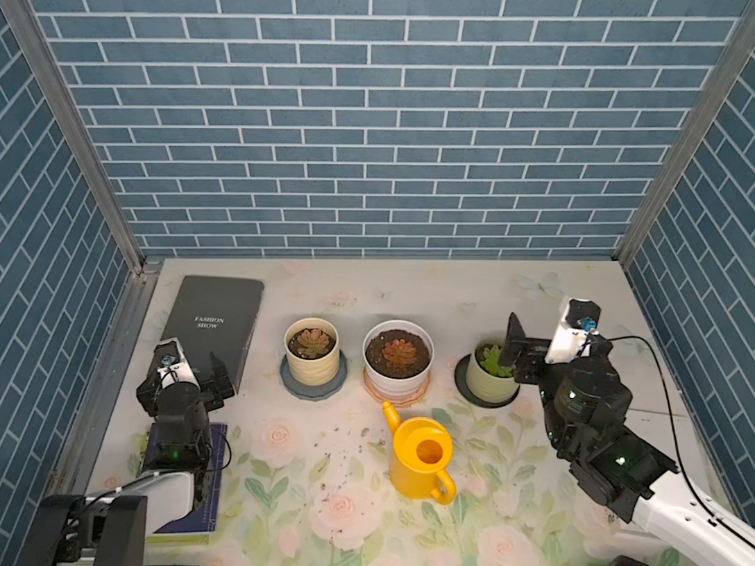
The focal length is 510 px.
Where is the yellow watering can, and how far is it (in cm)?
(422, 446), 81.2 cm
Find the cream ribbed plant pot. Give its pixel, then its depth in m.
(311, 343), 0.967 m
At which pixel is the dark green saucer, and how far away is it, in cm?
(459, 373), 102.2 cm
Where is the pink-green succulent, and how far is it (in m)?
(308, 342), 0.968 m
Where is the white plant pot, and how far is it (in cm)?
(398, 352), 93.6 cm
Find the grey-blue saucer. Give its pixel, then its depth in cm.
(311, 392), 99.1 cm
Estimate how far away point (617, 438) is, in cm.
61.3
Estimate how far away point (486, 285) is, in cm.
119.6
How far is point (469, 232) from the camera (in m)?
1.214
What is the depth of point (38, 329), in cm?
89.4
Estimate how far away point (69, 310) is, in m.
0.994
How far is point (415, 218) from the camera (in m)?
1.180
